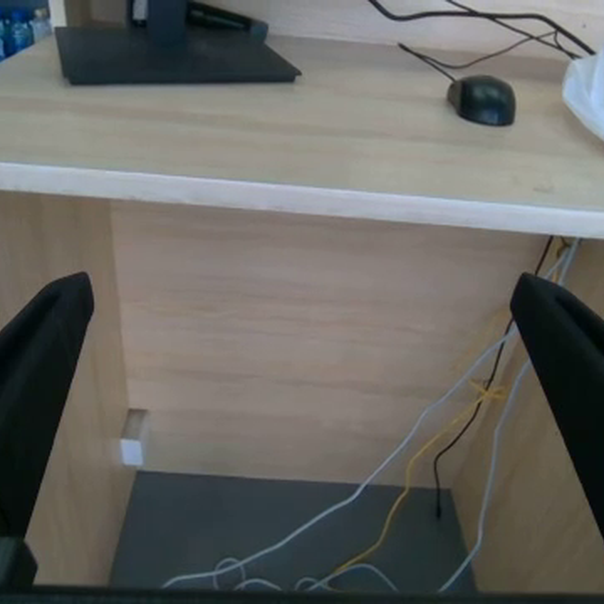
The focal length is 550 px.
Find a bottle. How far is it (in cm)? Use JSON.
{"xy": [22, 31], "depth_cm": 124.0}
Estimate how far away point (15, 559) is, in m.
0.065
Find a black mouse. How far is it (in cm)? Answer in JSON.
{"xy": [480, 98], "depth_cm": 47.3}
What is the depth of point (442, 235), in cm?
86.1
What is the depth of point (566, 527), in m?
0.838
